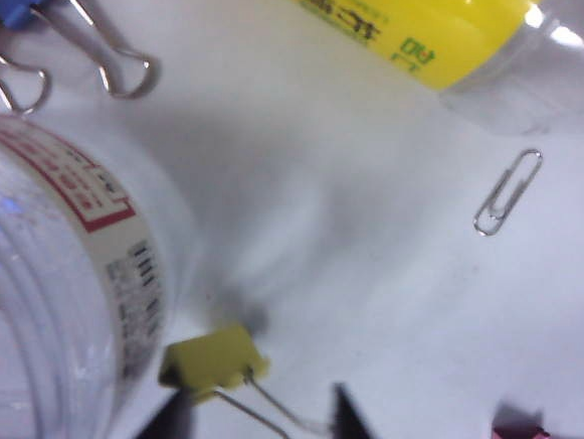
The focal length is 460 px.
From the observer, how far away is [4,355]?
14.3cm

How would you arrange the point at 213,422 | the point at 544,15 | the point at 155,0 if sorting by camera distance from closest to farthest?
the point at 544,15
the point at 155,0
the point at 213,422

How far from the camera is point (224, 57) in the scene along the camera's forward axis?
12.9cm

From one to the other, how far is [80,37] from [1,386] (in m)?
0.107

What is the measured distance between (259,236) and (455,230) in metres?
0.059

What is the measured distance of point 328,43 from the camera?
0.128 meters

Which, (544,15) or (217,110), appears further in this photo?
(217,110)

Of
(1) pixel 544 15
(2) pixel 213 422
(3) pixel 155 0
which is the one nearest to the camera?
(1) pixel 544 15

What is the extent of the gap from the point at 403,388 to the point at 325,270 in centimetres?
4.6

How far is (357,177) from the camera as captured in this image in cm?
13.4

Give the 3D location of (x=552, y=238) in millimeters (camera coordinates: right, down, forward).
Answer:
(80, 6, 138)

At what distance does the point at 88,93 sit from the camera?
0.130 metres

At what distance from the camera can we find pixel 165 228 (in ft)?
0.447

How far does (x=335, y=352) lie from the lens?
143 mm

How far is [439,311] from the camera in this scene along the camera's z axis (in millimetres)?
141

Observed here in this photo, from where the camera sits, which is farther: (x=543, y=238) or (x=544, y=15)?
(x=543, y=238)

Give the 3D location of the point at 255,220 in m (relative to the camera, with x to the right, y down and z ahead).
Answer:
(-0.011, 0.000, 0.136)

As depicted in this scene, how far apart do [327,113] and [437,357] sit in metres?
0.083

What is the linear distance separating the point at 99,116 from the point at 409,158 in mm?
90

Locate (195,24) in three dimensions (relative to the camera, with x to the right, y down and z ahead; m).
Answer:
(-0.027, -0.054, 0.127)

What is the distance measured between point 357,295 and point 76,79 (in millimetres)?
102

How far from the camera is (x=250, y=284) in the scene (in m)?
0.139

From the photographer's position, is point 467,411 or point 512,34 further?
point 467,411
